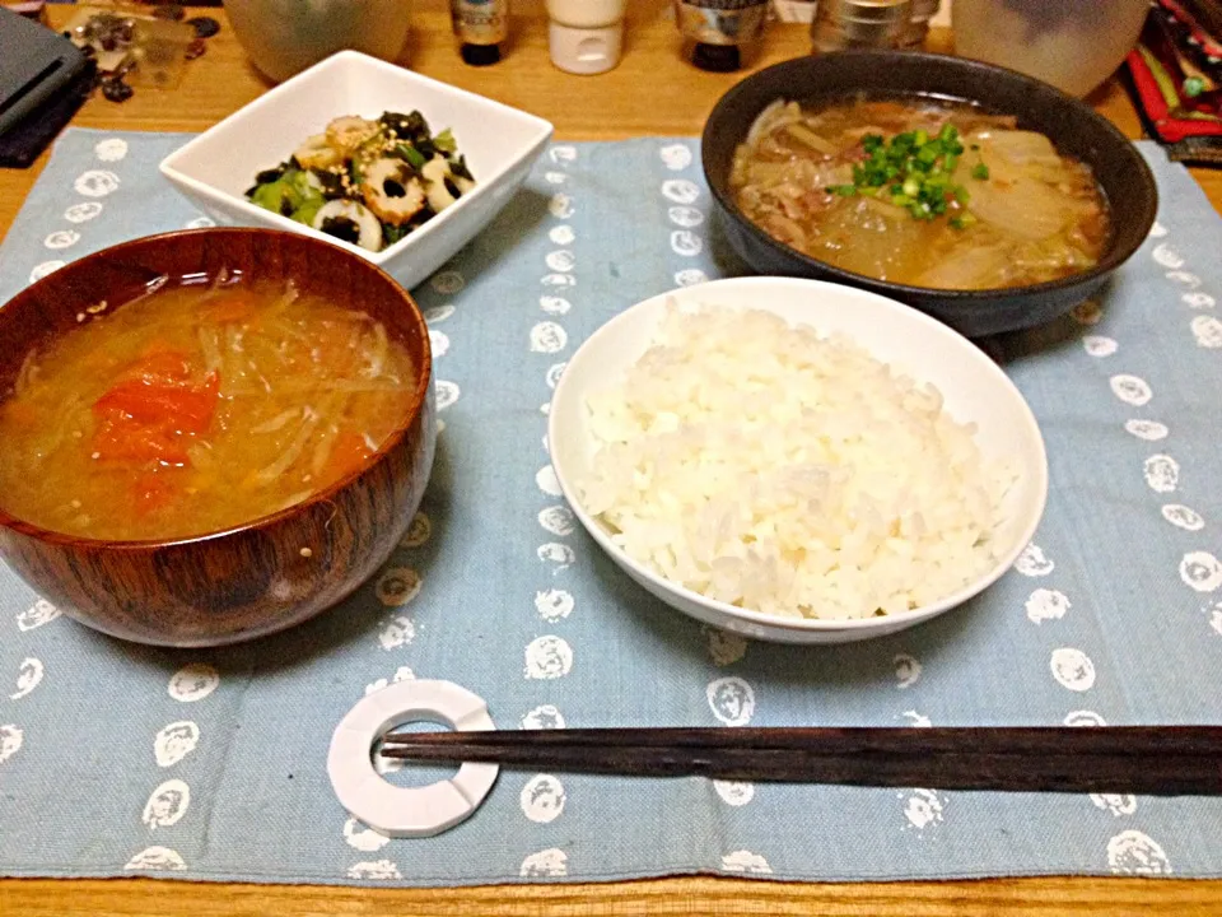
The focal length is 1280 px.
The black ceramic bowl at pixel column 947, row 85 and the spot at column 702, row 468: distance?
About 21 centimeters.

What depth does the camera see the white rice bowl at pixel column 797, row 457 at?
About 33 centimeters.

Distance of the black ceramic bowl at pixel column 947, row 85 from the lens?
About 45 centimeters.

Can you tell how far the white c-shaped chopstick rest is from the camera?
About 29 centimeters.

How much distance lies between the white rice bowl at pixel column 797, row 457 and the white square bowl at pixel column 367, row 97, point to point?
About 23 centimeters.

Which one is closer up, the white square bowl at pixel column 367, row 97 or the spot at column 702, row 468?
The spot at column 702, row 468.

Please compare the spot at column 957, row 248 and the spot at column 573, row 769 and say which is nearer to the camera.
The spot at column 573, row 769.

Guess how far the chopped green onion garnish is from the lens.
About 41 centimeters.

